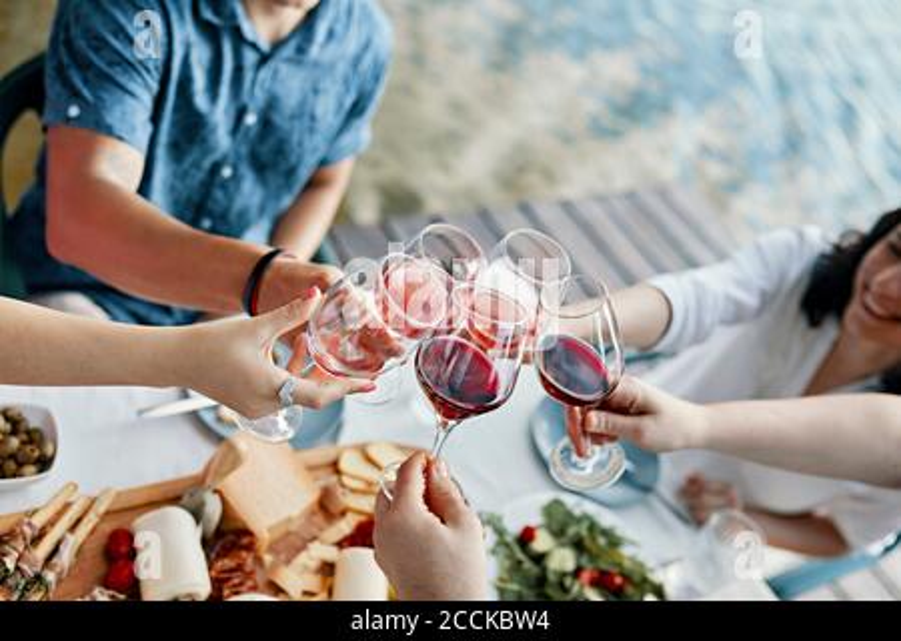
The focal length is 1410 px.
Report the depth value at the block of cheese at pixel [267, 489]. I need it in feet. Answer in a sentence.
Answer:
Its depth is about 4.4 feet.
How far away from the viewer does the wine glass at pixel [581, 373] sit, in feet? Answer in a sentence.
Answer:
It's roughly 4.1 feet from the lens.
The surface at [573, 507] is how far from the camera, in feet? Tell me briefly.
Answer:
Around 4.7 feet.
